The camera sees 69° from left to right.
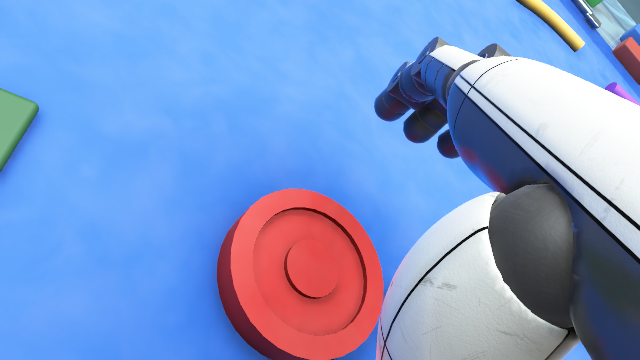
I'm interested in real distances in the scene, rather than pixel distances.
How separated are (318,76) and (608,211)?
332 mm

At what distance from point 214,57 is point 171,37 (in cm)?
3.3

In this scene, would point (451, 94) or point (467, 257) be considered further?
point (451, 94)

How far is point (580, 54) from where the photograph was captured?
2.513ft

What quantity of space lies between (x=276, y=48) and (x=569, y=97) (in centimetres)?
30.4

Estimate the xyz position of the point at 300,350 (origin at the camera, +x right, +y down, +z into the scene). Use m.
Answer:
(-0.011, 0.093, 0.253)

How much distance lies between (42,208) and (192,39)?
0.165m

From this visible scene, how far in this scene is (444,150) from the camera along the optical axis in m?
0.289

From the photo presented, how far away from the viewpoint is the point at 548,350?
0.098 meters

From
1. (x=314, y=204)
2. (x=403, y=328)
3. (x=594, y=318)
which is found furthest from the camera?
(x=314, y=204)

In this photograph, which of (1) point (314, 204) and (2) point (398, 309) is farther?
(1) point (314, 204)

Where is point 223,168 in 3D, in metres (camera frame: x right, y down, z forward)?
(-0.064, -0.008, 0.306)

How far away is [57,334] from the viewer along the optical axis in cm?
21.7

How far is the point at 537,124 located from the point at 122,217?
221 mm

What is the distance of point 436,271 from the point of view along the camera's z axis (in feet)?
0.347

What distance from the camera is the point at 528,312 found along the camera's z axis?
9.5 cm

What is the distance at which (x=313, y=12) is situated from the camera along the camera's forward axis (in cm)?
43.5

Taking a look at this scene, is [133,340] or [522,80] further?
[133,340]

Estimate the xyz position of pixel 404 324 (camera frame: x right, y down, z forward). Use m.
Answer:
(0.020, 0.035, 0.112)

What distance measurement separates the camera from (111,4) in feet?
1.044

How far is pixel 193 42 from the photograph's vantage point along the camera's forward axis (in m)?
0.341

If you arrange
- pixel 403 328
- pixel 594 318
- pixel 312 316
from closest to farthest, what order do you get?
pixel 594 318 → pixel 403 328 → pixel 312 316
